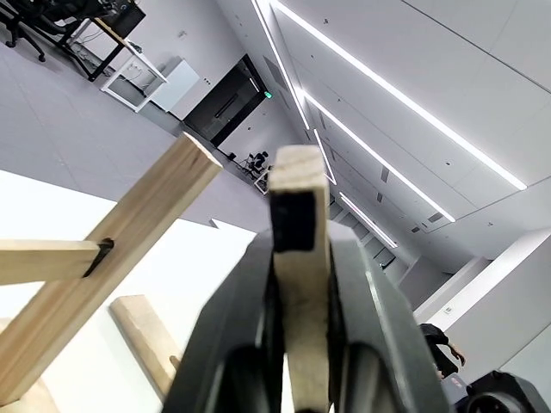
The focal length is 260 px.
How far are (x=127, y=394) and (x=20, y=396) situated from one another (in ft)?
0.348

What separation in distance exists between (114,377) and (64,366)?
50 millimetres

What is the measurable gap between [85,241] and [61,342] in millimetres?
80

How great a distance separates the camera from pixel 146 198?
19.2cm

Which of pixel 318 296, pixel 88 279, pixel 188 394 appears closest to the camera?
pixel 188 394

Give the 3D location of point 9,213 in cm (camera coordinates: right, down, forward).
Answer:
(-33.8, -0.9, 31.7)

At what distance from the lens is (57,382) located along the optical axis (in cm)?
24.1

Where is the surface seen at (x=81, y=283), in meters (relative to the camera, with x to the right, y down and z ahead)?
(-0.146, 0.045, 0.188)

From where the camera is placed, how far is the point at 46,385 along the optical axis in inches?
8.96

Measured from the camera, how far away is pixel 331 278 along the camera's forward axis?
2.58 inches

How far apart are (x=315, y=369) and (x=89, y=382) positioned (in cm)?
29.6

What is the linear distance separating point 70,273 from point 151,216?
62 mm

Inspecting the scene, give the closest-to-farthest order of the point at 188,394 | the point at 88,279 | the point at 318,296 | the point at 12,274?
the point at 188,394 → the point at 318,296 → the point at 12,274 → the point at 88,279

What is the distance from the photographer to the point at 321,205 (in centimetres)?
6.1

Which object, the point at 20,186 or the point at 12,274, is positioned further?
the point at 20,186

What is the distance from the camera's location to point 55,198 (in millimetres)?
389

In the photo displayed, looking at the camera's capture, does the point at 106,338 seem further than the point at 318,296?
Yes

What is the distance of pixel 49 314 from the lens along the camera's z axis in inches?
7.35

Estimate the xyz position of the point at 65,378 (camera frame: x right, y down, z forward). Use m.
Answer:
(-0.211, 0.151, 0.248)

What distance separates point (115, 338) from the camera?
31.5 cm

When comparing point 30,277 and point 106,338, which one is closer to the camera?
point 30,277

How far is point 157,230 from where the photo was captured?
0.624ft

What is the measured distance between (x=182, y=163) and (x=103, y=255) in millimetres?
87
